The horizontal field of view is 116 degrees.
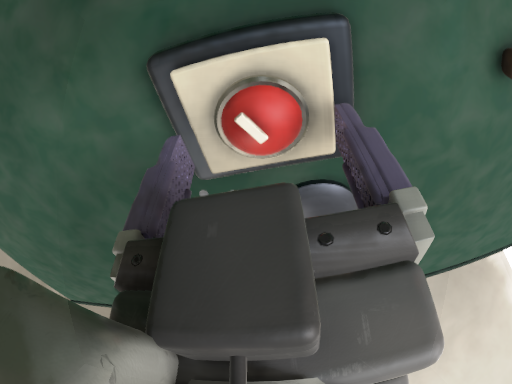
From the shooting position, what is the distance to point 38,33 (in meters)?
0.116

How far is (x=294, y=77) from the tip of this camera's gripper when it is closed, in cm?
4.2

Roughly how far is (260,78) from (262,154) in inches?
1.86

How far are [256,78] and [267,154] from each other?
1.92 inches

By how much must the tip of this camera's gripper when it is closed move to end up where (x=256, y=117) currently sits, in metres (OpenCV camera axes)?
(-0.002, -0.005, -0.023)

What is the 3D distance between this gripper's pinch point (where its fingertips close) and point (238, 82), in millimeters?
37

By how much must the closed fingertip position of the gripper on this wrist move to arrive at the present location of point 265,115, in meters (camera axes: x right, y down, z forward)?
(0.003, -0.006, -0.023)

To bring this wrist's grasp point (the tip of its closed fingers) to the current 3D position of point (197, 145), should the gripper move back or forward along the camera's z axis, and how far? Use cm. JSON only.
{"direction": "forward", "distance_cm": 2.4}

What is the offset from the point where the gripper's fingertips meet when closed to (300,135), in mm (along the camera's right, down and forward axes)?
(26, -1, 1)

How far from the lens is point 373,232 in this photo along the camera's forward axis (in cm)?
6.6

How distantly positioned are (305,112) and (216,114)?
2.07 inches

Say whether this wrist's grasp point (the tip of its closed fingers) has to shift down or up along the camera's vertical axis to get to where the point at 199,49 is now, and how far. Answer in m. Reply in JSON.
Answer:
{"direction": "up", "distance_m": 0.048}

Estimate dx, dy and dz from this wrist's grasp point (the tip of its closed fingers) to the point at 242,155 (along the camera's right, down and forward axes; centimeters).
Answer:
(-1.2, 0.9, 2.4)

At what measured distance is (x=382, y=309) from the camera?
0.165ft

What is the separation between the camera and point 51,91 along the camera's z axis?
15.4cm

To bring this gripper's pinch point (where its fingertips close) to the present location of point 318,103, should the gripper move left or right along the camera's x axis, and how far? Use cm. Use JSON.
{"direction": "right", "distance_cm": 3.7}

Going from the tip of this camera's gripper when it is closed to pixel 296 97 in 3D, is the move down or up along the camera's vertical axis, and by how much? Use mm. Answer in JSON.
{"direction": "up", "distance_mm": 19}

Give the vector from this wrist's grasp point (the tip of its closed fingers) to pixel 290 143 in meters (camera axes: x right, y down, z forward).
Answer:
(0.019, 0.004, 0.000)

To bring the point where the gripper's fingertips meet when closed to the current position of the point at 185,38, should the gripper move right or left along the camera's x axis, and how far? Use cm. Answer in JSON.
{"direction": "left", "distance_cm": 4.8}

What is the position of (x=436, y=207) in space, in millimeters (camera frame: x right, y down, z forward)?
(234, 20, 272)
